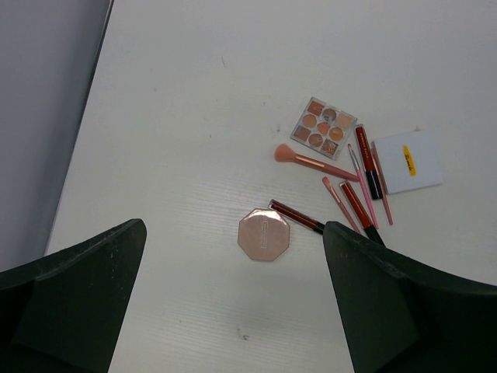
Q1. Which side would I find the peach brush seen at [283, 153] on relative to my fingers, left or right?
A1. right

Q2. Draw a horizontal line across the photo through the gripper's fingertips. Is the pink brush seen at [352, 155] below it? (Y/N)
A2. N.

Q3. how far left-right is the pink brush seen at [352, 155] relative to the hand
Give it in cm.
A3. 14.8 right

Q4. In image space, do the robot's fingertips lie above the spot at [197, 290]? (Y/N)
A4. Y.

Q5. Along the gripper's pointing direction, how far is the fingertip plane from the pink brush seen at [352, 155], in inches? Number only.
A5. 8.5

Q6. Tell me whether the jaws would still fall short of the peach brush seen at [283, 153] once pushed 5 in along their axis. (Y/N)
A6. Y.

